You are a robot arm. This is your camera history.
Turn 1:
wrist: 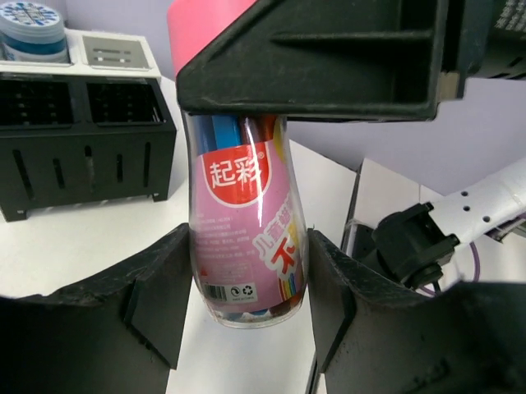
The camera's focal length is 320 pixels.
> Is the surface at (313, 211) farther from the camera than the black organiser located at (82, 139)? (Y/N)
Y
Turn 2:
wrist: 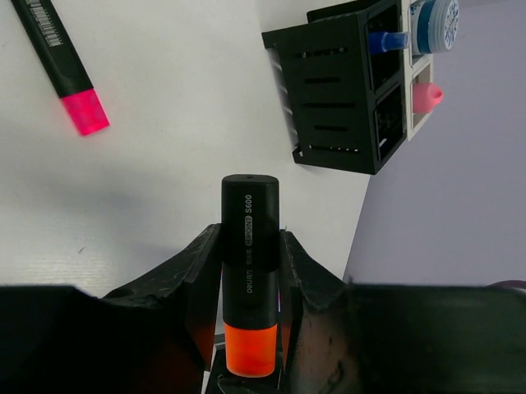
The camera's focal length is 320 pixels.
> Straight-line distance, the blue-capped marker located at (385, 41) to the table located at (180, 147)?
Around 254 millimetres
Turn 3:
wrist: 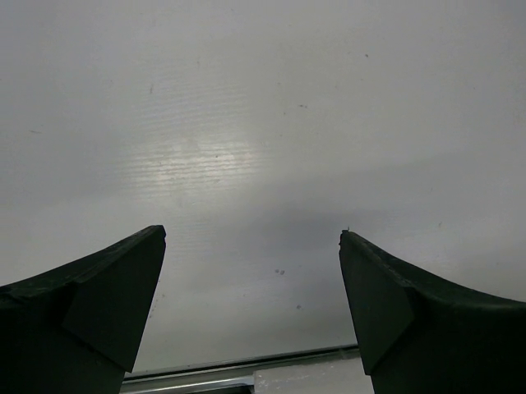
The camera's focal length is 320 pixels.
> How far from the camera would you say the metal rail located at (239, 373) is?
Around 316 millimetres
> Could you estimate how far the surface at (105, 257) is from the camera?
Around 104 millimetres
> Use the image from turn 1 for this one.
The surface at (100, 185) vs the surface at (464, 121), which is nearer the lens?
The surface at (100, 185)
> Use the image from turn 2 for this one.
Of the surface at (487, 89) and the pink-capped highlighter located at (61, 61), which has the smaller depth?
The pink-capped highlighter located at (61, 61)
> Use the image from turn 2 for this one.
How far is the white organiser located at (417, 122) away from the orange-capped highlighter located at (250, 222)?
Around 446 millimetres
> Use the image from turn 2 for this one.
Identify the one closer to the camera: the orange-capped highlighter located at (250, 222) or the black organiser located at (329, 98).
The orange-capped highlighter
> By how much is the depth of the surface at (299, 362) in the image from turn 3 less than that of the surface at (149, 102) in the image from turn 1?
90 millimetres
